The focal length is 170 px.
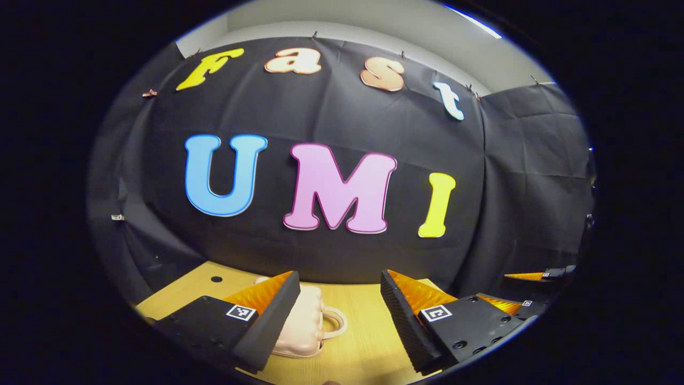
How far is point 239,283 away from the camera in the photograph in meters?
0.495

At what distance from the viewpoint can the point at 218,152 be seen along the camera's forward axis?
1.440 feet

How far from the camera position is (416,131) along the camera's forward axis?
605 millimetres

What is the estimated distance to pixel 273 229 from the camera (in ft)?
1.756

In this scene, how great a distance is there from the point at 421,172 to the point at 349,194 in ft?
0.981

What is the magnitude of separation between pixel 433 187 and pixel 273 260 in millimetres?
694

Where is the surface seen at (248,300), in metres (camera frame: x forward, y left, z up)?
(0.074, 0.060, -0.073)

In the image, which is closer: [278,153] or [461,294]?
[278,153]

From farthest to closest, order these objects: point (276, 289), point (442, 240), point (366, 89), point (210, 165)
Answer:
point (442, 240)
point (366, 89)
point (210, 165)
point (276, 289)

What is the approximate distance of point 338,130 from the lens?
1.737ft

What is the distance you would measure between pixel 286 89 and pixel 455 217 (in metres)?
0.918

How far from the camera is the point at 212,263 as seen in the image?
0.538 metres

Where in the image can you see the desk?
(363,347)

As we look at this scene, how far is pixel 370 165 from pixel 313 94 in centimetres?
35.0

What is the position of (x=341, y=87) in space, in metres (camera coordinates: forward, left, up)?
(0.527, 0.015, 0.457)

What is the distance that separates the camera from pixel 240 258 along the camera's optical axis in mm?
550

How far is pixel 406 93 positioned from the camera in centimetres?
59.7

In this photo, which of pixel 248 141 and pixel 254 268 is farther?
pixel 254 268
